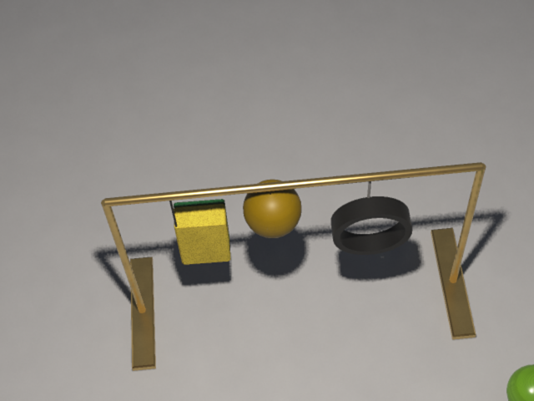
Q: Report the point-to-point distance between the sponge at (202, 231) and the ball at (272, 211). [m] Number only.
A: 0.10
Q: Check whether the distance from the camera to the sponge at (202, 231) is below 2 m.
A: Yes.
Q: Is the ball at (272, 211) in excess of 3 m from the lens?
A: No.
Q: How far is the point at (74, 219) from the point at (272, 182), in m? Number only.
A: 0.43
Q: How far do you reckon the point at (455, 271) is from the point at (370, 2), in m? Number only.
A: 0.52
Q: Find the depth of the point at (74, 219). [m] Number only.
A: 1.40
